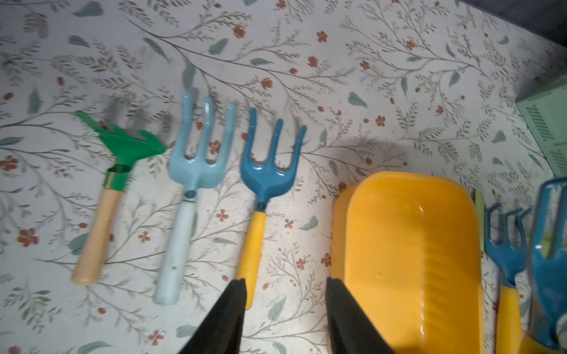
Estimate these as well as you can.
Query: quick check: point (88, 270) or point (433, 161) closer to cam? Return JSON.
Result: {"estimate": "point (88, 270)"}
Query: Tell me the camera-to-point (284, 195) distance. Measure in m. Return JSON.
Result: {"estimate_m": 0.256}
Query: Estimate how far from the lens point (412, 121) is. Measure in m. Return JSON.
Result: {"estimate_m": 0.298}
